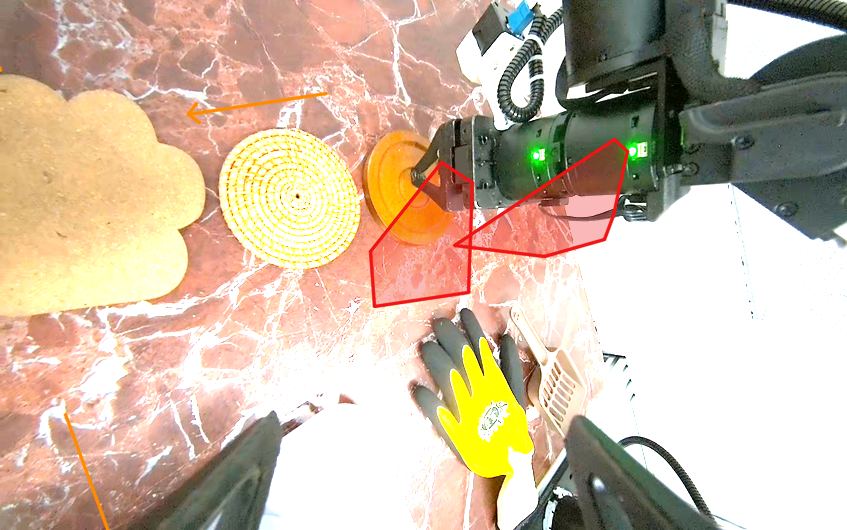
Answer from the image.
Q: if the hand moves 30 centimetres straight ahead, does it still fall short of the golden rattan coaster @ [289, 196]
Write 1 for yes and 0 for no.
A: 0
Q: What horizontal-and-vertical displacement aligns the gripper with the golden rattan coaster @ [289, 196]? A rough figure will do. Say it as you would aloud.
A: left: ten centimetres / up: three centimetres
